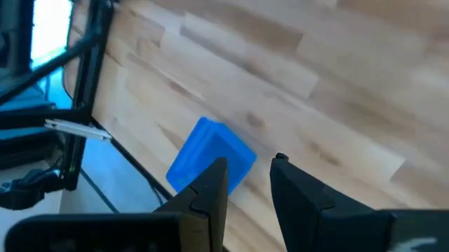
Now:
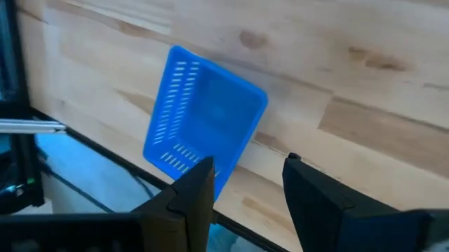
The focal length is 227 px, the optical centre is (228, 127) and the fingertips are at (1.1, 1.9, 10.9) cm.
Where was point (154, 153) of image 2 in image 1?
[174, 177]
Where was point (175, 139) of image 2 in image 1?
[190, 171]
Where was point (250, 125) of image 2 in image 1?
[242, 172]
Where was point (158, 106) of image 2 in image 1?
[185, 147]
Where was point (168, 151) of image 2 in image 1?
[183, 177]
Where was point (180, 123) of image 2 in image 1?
[195, 161]
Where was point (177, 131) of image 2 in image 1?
[191, 166]
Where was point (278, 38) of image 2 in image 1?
[271, 125]
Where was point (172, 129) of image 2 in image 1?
[189, 164]
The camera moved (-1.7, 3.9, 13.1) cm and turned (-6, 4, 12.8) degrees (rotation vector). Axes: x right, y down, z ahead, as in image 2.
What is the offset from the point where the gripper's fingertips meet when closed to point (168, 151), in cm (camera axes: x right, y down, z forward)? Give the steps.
In image 1: (183, 177)
Lens distortion: small
Corrected for the turn = (183, 177) rotated by (6, -4, -12.8) degrees = (177, 164)
Disparity in y = 164 − 151 = 13 px
Pixels from centre = 164 − 127 = 37 px
Depth = (focal length × move down − pixels from centre × move ahead) / disparity = (227 × 3.9 − 37 × 13.1) / 13 = (885.3 − 484.7) / 13 = 400.6 / 13 = 30.8 cm
Right of the camera = (x − centre x) × depth / focal length = (168 − 228) × 30.8 / 227 = -8.1 cm
Down from the camera = (y − centre y) × depth / focal length = (151 − 127) × 30.8 / 227 = 3.3 cm
Offset = (right, down, depth) − fingertips = (-8.1, 3.3, 30.8) − (1.1, 1.9, 10.9) = (-9.2, 1.4, 19.9) cm
Would the fingertips close on that exact spot? no
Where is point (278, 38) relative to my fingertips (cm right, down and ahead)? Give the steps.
In image 1: (271, 125)
Lens distortion: small
Corrected for the turn = (271, 125) rotated by (6, -4, -12.8) degrees = (251, 94)
Disparity in y = 94 − 38 = 56 px
Pixels from centre = 94 − 127 = -33 px
Depth = (focal length × move down − pixels from centre × move ahead) / disparity = (227 × 3.9 − (-33) × 13.1) / 56 = (885.3 − (-432.3)) / 56 = 1317.6 / 56 = 23.5 cm
Right of the camera = (x − centre x) × depth / focal length = (278 − 228) × 23.5 / 227 = 5.2 cm
Down from the camera = (y − centre y) × depth / focal length = (38 − 127) × 23.5 / 227 = -9.2 cm
Offset = (right, down, depth) − fingertips = (5.2, -9.2, 23.5) − (1.1, 1.9, 10.9) = (4.1, -11.1, 12.6) cm
Would the fingertips close on that exact spot? no
